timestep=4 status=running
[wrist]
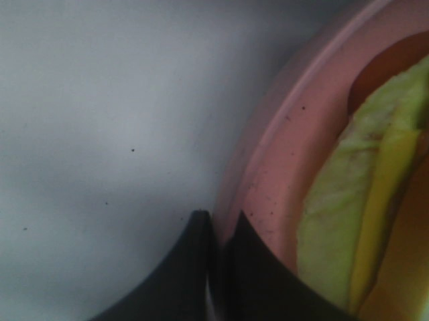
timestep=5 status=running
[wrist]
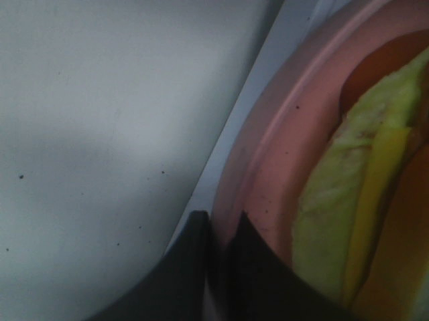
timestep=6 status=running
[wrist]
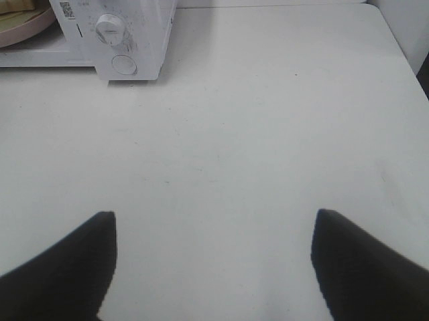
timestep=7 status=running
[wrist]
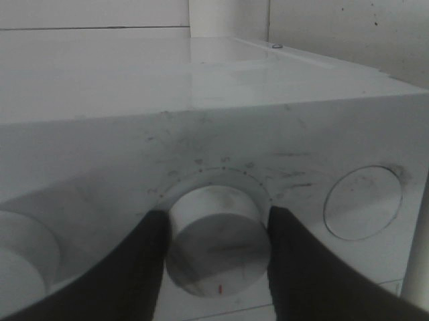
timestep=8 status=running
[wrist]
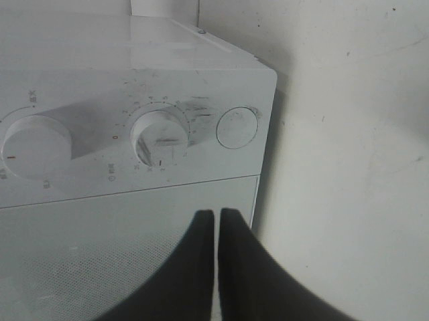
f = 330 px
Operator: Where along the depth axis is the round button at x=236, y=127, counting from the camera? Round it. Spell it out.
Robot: Twenty-six centimetres
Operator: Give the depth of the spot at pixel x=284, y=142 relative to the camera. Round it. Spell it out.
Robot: Twenty-eight centimetres
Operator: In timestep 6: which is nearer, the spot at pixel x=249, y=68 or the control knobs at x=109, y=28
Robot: The control knobs at x=109, y=28
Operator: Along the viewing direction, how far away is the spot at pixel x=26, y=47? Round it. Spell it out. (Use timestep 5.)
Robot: Fifteen centimetres
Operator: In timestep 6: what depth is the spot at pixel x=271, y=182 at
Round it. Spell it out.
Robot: Forty-one centimetres
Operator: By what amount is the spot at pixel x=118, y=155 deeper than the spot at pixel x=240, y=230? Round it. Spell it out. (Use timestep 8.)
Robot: Fourteen centimetres
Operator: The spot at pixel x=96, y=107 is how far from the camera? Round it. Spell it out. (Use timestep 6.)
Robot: Fifty-one centimetres
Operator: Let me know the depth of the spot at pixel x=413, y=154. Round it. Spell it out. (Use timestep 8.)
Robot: Seventeen centimetres
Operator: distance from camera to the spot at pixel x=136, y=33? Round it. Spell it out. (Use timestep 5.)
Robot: Seventeen centimetres
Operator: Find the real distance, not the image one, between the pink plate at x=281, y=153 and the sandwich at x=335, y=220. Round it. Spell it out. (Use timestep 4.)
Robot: Three centimetres
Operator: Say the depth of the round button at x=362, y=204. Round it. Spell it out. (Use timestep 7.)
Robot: Fourteen centimetres
